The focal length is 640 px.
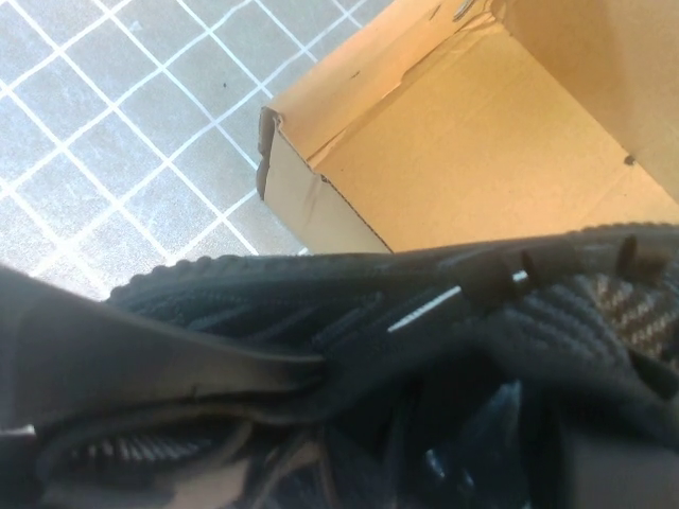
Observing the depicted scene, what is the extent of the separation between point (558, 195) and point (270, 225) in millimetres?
180

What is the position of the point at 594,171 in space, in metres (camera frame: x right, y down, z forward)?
(0.166, -0.057, 0.405)

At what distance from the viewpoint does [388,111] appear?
393mm

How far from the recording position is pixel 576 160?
40.4 cm

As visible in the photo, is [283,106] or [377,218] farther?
[377,218]

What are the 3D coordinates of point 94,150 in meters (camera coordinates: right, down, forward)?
(-0.142, -0.068, 0.388)

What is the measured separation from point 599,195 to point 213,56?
0.849 feet

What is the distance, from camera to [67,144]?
1.270 ft

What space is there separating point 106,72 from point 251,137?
0.097m

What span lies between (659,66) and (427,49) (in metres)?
0.129

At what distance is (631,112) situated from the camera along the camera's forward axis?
389mm

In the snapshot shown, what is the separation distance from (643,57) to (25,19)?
36.7 centimetres

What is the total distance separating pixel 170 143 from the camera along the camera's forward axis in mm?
395

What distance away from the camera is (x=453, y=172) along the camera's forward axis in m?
0.391

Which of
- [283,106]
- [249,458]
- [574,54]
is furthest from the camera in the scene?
[574,54]

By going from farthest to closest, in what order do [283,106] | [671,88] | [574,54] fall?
[574,54]
[671,88]
[283,106]

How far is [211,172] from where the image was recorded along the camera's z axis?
394 mm

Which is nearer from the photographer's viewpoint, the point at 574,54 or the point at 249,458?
the point at 249,458

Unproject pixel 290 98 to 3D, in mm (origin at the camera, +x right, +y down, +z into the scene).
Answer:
(-17, -71, 277)

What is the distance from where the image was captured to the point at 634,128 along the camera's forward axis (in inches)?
15.55

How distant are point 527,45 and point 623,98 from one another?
0.069 m

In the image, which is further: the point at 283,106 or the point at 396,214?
the point at 396,214

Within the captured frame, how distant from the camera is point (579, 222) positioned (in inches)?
15.61
